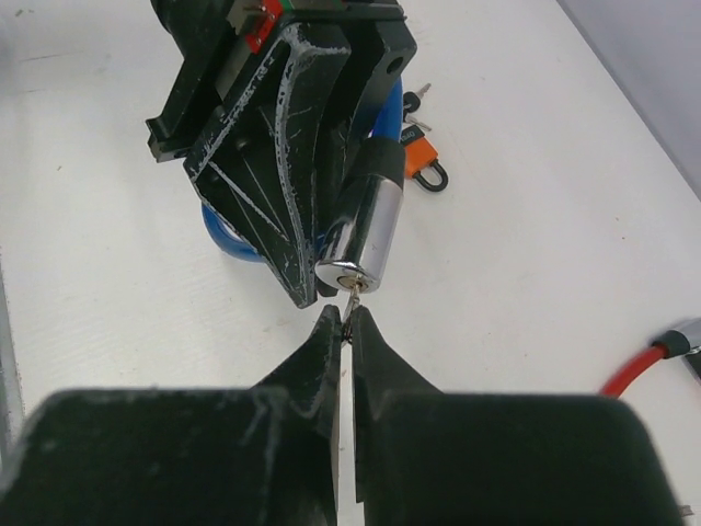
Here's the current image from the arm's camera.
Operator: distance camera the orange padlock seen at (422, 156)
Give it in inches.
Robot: The depth is 16.9 in.
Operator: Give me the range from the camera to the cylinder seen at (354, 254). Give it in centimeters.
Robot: Depth: 15.0 cm.
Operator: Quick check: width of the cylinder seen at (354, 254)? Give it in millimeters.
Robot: 24 mm or so.
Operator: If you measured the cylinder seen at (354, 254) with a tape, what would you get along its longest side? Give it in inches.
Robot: 2.5 in or so.
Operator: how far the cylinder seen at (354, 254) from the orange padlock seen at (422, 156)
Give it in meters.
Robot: Around 0.307 m, point to point.
